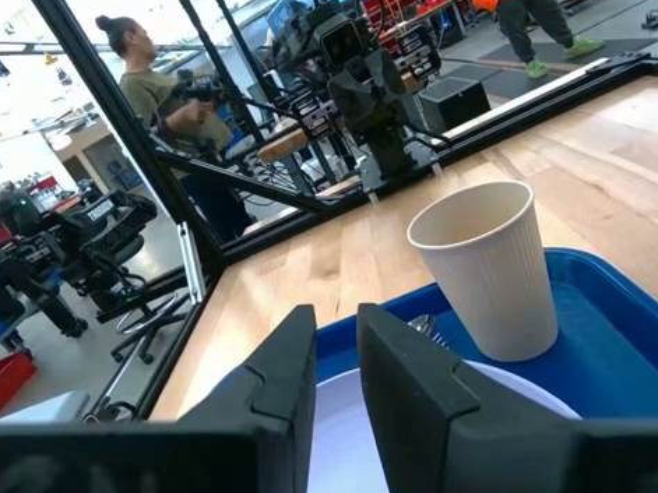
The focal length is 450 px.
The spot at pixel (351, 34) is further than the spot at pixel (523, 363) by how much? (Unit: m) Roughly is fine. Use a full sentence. From the camera, the spot at pixel (351, 34) is more distant than the spot at pixel (523, 363) by 0.22 m.
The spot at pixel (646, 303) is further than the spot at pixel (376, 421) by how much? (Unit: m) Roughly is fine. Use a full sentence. From the camera, the spot at pixel (646, 303) is more distant than the spot at pixel (376, 421) by 0.19 m.
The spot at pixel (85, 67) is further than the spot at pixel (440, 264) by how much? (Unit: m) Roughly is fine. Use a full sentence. From the camera, the spot at pixel (85, 67) is more distant than the spot at pixel (440, 264) by 0.38 m.
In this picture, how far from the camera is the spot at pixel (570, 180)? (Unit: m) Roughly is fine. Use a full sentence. The spot at pixel (570, 180) appears at a camera distance of 0.51 m.
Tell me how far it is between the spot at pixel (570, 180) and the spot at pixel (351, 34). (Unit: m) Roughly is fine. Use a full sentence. As the crow flies, the spot at pixel (570, 180) to the spot at pixel (351, 34) is 0.30 m.
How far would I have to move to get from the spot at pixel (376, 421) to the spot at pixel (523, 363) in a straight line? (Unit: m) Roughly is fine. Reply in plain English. Straight-line distance, the spot at pixel (376, 421) to the spot at pixel (523, 363): 0.26 m.
